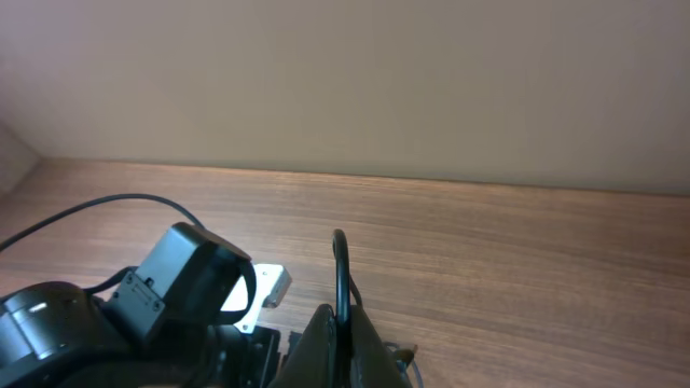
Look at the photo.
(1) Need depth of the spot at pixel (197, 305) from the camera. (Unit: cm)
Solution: Its depth is about 26.1 centimeters.
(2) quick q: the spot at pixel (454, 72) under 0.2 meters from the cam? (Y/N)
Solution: N
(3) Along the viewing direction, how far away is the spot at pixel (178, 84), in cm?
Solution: The depth is 56.2 centimeters.
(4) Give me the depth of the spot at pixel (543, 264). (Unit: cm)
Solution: It's 47.1 centimeters away.
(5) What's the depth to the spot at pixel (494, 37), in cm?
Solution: It's about 39.4 centimeters away.
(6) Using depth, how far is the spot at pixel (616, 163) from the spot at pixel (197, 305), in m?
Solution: Around 0.561 meters.
